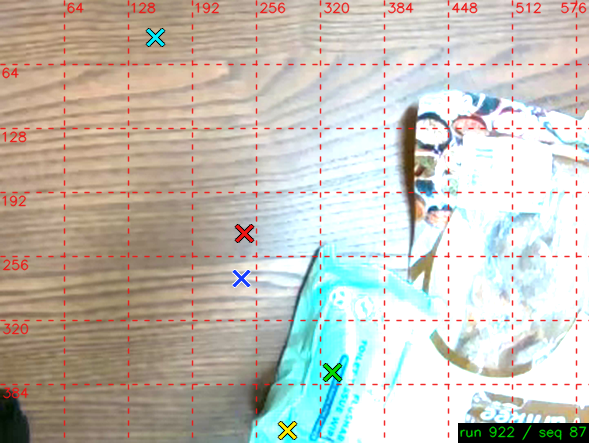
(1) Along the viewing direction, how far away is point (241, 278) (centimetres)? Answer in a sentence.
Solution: The depth is 31.5 cm.
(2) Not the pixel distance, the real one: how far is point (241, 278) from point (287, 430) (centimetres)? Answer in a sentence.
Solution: That's roughly 9.0 cm.
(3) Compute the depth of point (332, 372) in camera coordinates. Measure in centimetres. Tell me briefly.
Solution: 28.4 cm or so.
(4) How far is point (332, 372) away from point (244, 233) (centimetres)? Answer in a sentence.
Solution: The distance is about 9.6 cm.
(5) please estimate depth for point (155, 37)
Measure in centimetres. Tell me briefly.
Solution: 32.3 cm.
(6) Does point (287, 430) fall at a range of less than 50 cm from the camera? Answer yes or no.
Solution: yes
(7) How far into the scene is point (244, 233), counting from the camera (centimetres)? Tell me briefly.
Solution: Somewhere near 31.7 cm.
